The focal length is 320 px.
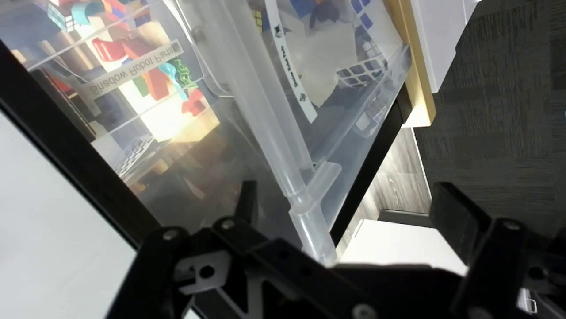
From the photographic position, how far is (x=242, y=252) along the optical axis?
9.7 cm

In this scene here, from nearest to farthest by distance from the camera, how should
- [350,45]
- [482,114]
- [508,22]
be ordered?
[350,45], [508,22], [482,114]

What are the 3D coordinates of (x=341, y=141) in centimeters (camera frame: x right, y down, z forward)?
(4.4, -1.5, 25.5)

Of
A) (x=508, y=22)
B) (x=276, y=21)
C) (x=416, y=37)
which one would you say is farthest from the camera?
(x=508, y=22)

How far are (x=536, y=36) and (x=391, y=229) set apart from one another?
3.722 feet

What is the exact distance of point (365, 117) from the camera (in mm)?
293

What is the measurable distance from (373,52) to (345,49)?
4.8cm

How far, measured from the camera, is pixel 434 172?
1.595 m

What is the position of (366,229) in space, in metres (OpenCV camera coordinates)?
(0.485, 0.409, 1.923)

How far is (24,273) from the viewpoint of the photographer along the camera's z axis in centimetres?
14.6

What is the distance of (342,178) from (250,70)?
0.131 metres

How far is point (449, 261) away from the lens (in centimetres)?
152.7

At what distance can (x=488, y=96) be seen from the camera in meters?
1.252

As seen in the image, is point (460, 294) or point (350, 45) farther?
point (350, 45)

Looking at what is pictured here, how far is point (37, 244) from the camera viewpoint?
0.490 feet

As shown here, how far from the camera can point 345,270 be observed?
95 millimetres

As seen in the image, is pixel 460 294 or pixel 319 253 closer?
pixel 460 294

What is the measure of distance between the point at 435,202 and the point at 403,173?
164.6 cm

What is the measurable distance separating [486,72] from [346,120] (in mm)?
1201

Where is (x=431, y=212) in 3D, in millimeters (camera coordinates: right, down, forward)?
(73, 26, 162)

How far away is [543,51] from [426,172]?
0.711 metres

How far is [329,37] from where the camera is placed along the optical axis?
0.940ft

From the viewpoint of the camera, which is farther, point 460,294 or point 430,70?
point 430,70
